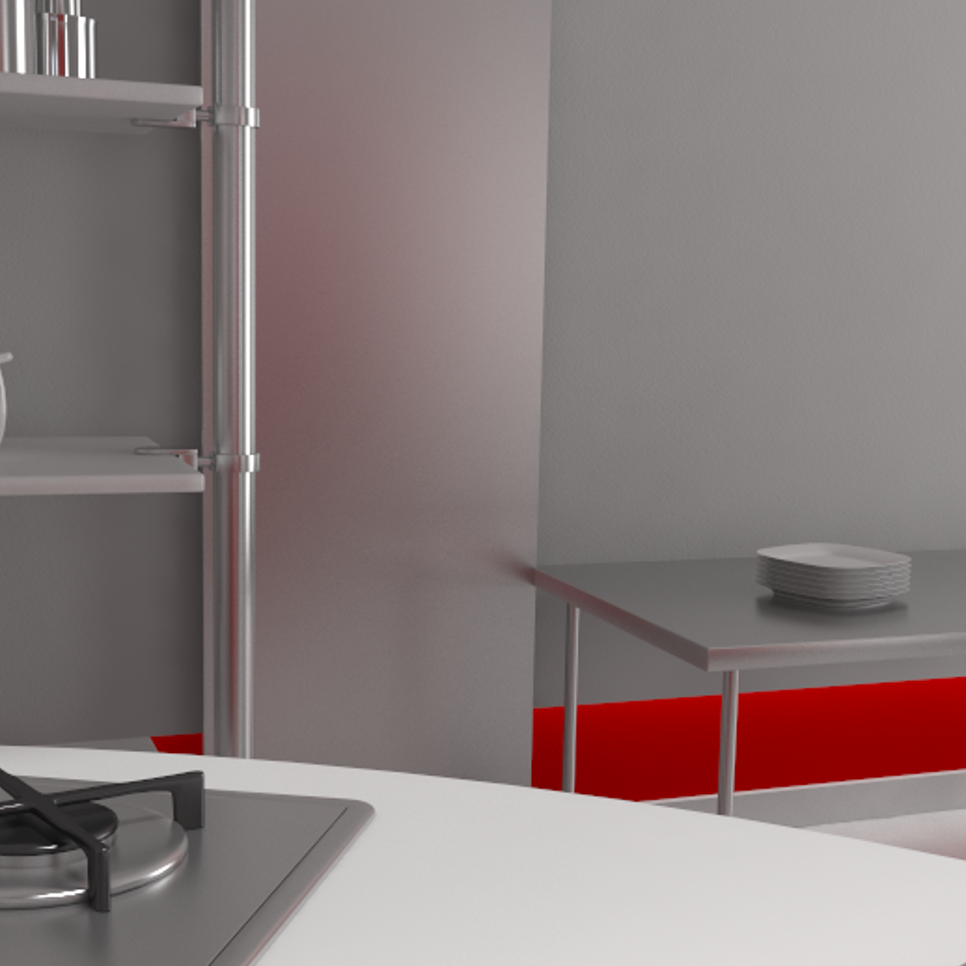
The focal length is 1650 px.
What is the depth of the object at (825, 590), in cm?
280.1
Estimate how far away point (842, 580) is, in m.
2.790
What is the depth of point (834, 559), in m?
2.785
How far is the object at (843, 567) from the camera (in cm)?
279.7
